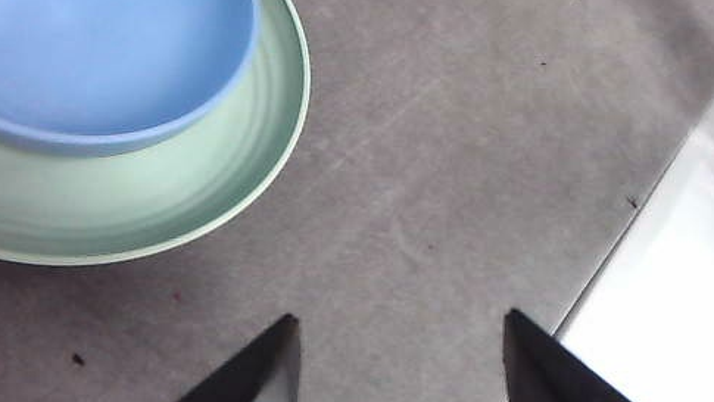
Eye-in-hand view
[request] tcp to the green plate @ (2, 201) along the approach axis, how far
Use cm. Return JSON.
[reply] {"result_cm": 13.2}
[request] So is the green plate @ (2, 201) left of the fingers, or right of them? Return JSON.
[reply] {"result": "left"}
